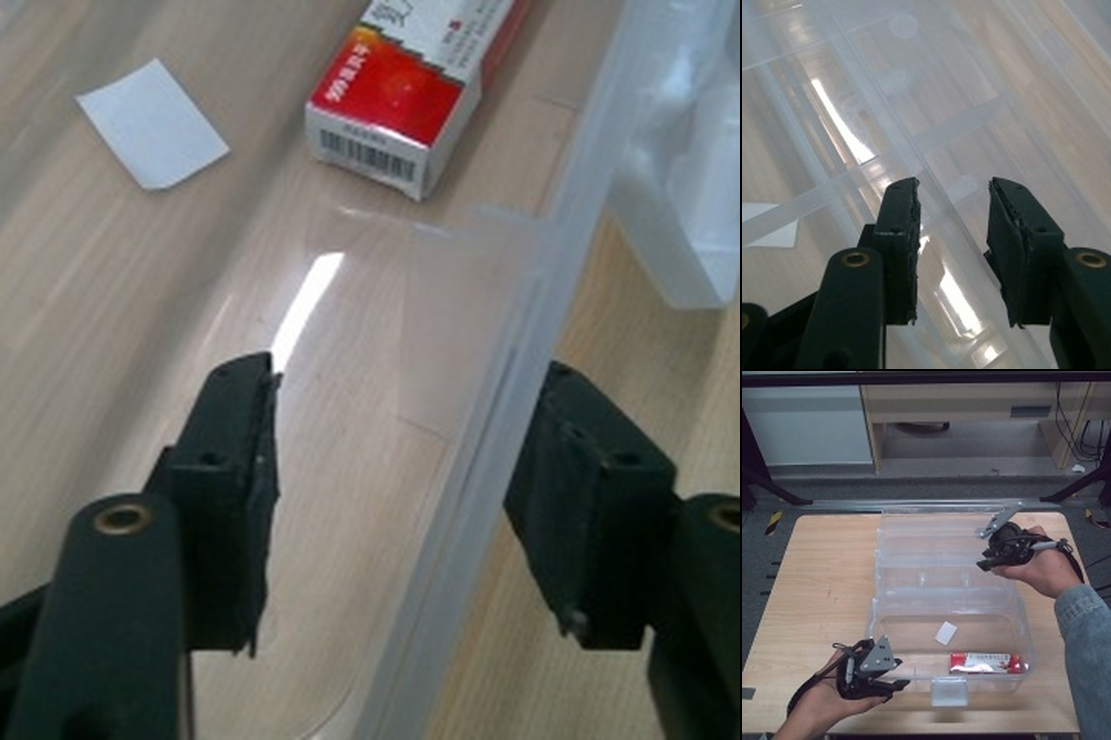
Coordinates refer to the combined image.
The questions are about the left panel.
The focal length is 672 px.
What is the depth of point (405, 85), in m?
0.194
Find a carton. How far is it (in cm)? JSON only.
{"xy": [402, 85], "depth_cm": 19.4}
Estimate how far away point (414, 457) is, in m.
0.182
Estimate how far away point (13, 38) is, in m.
0.251
